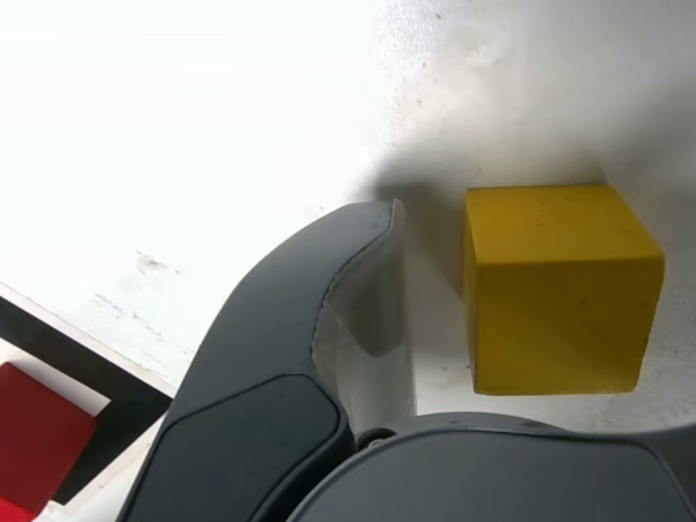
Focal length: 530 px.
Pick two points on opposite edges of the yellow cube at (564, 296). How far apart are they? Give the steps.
True size ≈ 5.4 cm
Endpoints: (564, 186), (564, 393)
Size in the image = 393 - 186 = 207 px
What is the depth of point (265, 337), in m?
0.083
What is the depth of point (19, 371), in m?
0.189
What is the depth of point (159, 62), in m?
0.131
